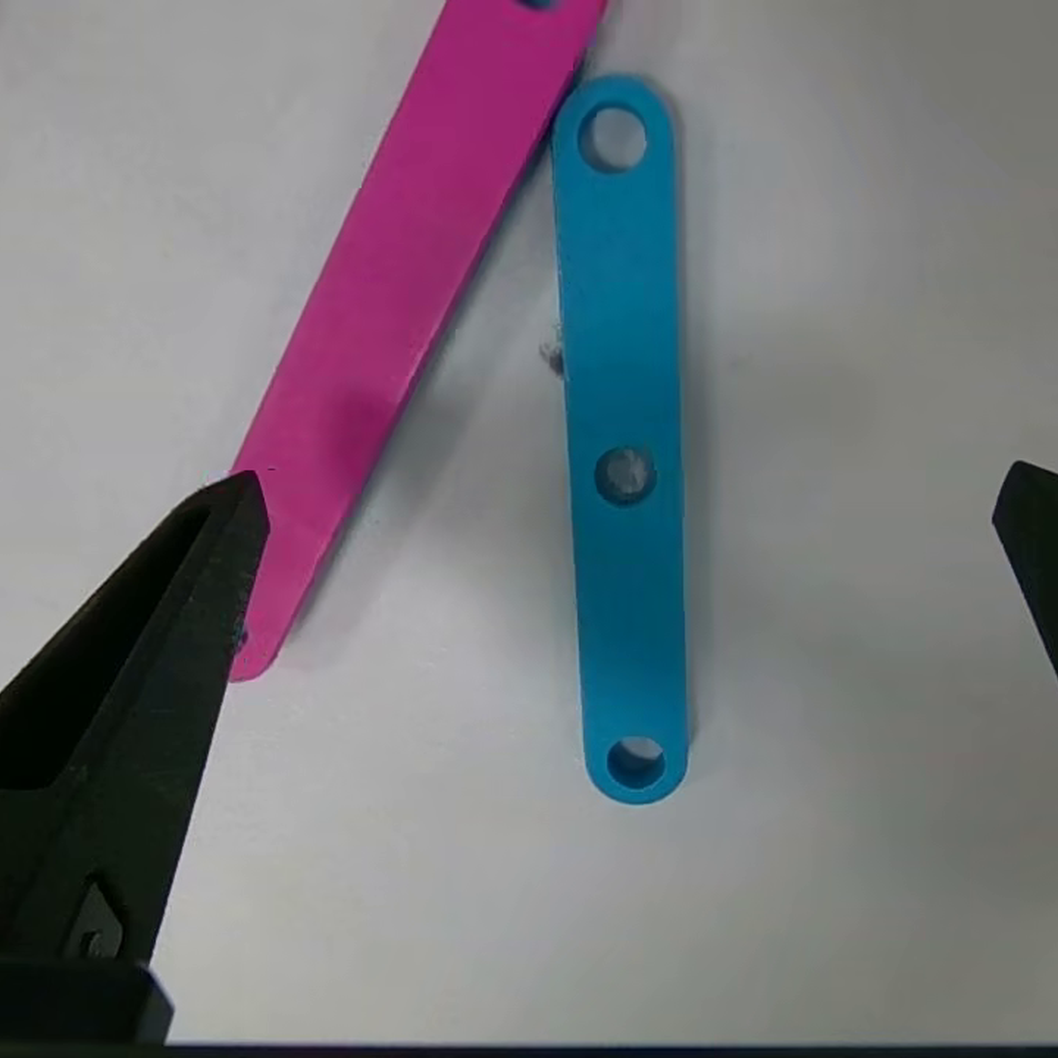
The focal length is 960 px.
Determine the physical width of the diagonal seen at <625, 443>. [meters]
0.018 m
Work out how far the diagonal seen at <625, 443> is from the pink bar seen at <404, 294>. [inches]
1.6 in
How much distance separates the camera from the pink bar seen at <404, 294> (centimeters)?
14.3 cm
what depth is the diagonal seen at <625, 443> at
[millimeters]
149 mm
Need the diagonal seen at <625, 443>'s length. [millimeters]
115 mm
